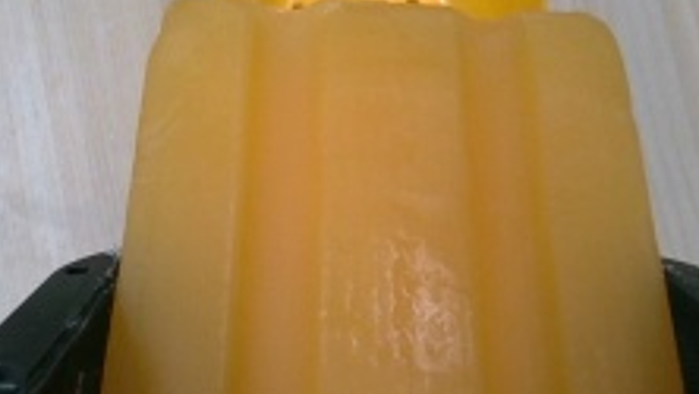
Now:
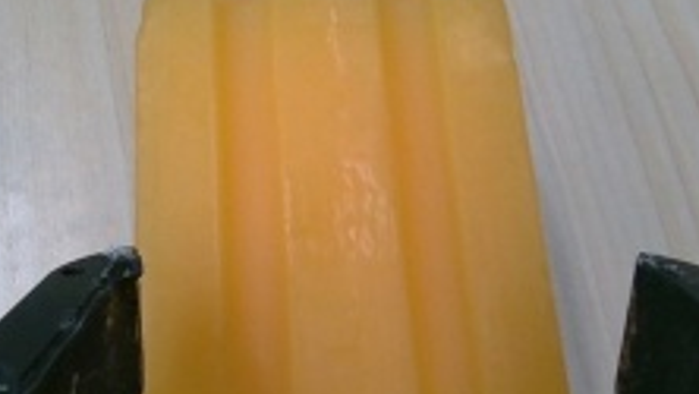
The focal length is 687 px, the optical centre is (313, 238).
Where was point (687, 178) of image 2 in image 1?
out of view
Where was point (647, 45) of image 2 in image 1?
out of view
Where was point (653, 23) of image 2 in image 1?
out of view
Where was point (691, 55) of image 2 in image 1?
out of view
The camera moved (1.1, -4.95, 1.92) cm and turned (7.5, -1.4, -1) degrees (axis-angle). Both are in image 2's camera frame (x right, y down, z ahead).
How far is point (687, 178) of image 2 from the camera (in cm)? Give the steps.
Same point in image 1: out of view, so can't triangulate
Estimated depth ≈ 21.6 cm
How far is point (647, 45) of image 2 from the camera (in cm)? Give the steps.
Same point in image 1: out of view, so can't triangulate
Estimated depth ≈ 22.8 cm
